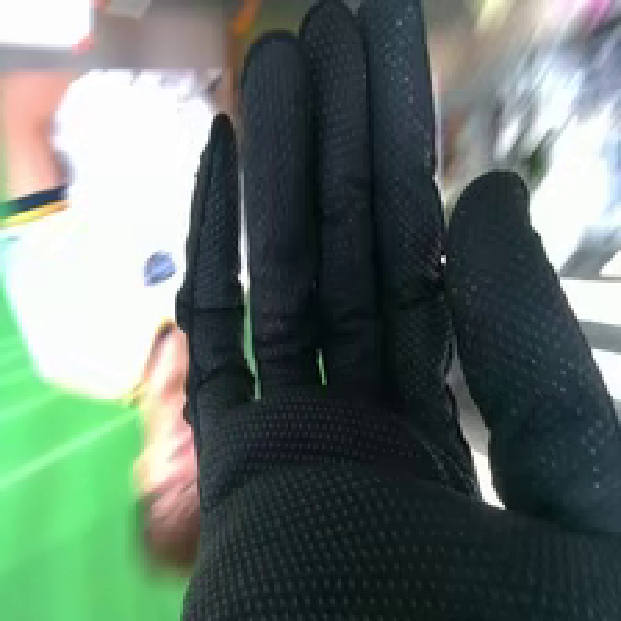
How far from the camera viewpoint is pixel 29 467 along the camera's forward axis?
0.973 metres

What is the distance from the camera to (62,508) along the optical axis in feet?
3.375

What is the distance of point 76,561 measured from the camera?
3.473 ft

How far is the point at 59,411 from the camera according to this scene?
101.7 cm

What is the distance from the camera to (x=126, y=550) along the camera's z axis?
116.4 centimetres

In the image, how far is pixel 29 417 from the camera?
0.969 metres

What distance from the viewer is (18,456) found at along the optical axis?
0.956m

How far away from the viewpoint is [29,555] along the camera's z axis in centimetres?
97.6

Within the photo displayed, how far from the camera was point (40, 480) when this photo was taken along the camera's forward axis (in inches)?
39.03
